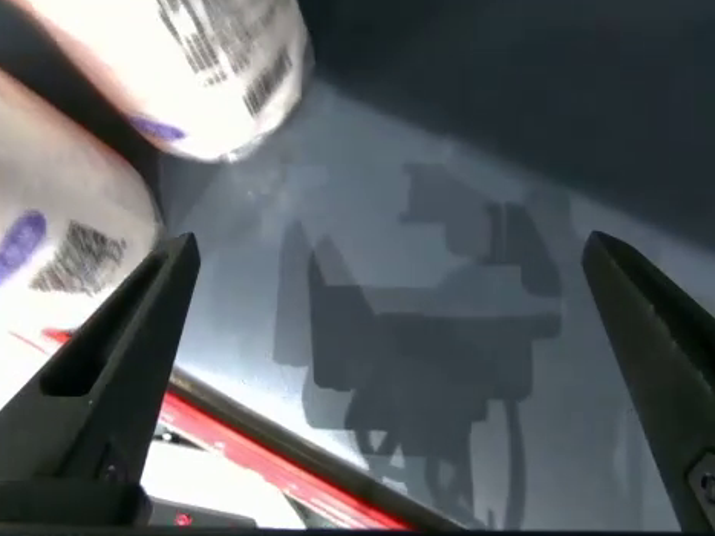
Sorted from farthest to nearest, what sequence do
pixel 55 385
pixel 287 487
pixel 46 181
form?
pixel 287 487 → pixel 46 181 → pixel 55 385

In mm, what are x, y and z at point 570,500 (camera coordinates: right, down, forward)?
(79, 86, 187)

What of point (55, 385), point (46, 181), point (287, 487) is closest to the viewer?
point (55, 385)

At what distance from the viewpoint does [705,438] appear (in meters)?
0.078

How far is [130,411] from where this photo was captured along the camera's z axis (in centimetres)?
8.5

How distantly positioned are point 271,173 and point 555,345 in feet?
0.443

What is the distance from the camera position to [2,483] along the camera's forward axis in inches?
2.40

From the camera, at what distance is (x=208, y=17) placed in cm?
13.1

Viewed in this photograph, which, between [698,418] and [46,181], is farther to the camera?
[46,181]

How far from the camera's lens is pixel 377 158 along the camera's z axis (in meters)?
0.213

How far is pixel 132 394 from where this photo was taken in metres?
0.086

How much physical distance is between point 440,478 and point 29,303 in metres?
0.155

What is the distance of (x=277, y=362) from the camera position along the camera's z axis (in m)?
0.200

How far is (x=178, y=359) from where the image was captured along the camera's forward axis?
20.2 cm

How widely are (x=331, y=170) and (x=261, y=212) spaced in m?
0.034

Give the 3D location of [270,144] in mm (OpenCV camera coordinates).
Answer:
(-38, -53, 215)

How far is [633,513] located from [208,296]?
18.2 cm

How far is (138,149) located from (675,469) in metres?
0.218

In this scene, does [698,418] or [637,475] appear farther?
[637,475]

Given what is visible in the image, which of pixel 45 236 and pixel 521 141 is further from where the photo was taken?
pixel 521 141

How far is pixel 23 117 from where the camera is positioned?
13.6 cm

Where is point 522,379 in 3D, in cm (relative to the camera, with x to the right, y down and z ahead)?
(6.4, 4.3, 19.5)

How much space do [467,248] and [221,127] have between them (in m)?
0.107
